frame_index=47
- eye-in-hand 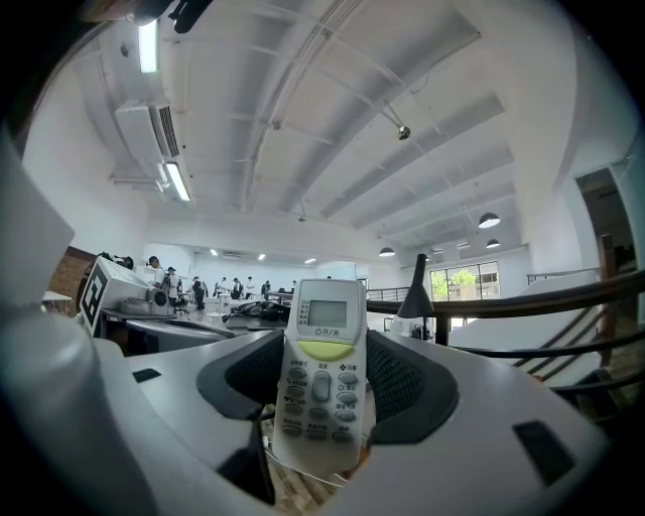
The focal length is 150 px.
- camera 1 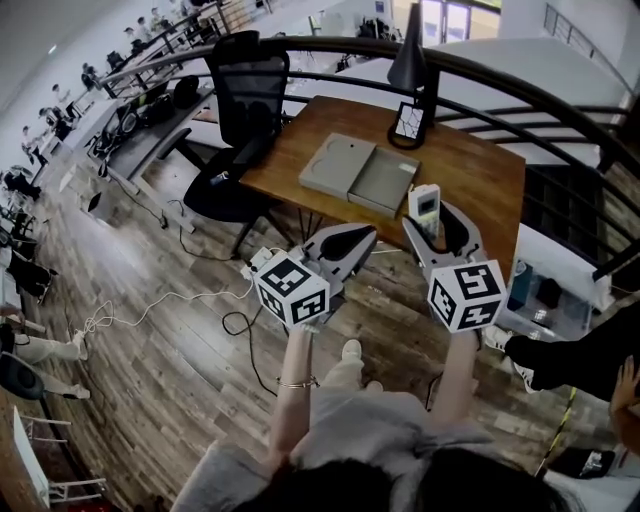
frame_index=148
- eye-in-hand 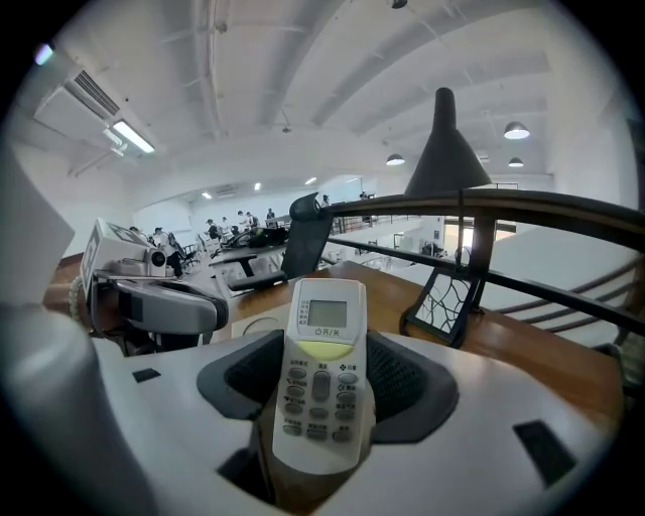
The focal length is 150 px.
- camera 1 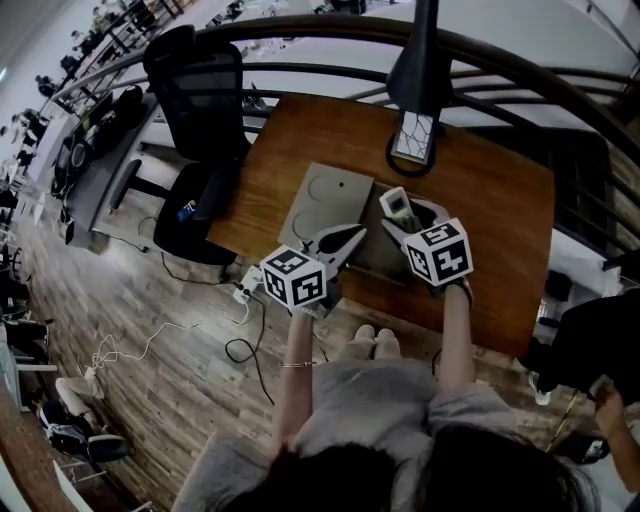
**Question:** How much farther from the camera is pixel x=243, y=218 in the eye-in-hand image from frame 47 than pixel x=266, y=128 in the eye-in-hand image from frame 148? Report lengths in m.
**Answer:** 1.00 m

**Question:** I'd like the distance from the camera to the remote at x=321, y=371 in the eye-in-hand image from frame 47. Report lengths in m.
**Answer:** approximately 0.08 m

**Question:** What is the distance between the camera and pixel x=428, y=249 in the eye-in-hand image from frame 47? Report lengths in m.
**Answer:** approximately 5.78 m

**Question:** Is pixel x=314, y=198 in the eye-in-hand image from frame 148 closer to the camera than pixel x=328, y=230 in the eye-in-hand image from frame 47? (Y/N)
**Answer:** Y

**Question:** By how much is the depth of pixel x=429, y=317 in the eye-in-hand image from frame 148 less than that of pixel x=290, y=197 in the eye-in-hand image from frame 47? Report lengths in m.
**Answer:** 3.68 m

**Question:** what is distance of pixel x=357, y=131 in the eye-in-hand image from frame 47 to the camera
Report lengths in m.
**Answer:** approximately 2.05 m

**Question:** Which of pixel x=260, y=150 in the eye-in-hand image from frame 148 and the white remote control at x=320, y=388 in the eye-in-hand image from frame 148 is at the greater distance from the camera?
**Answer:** pixel x=260, y=150 in the eye-in-hand image from frame 148

